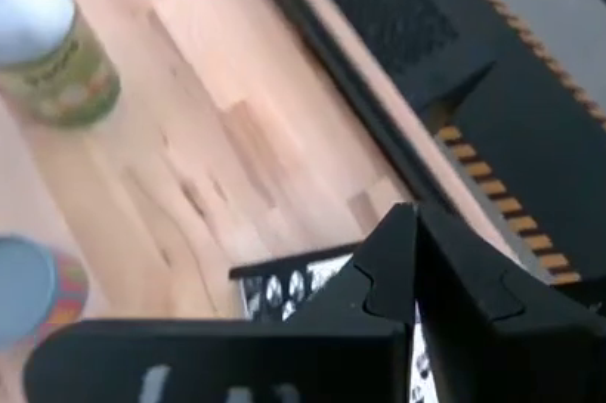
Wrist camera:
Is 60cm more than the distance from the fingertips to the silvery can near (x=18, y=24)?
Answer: Yes
